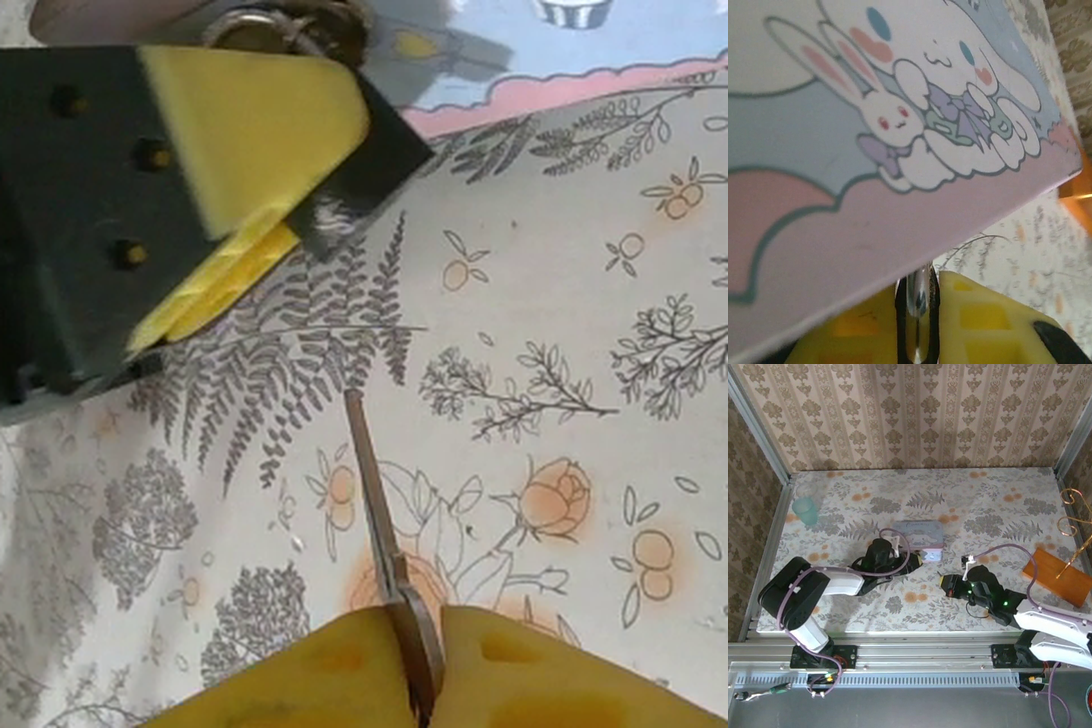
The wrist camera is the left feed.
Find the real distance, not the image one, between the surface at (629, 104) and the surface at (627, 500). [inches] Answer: 3.5 in
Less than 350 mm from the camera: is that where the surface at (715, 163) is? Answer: yes
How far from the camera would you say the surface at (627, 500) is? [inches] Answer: 7.1 in
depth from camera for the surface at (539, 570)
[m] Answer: 0.193 m
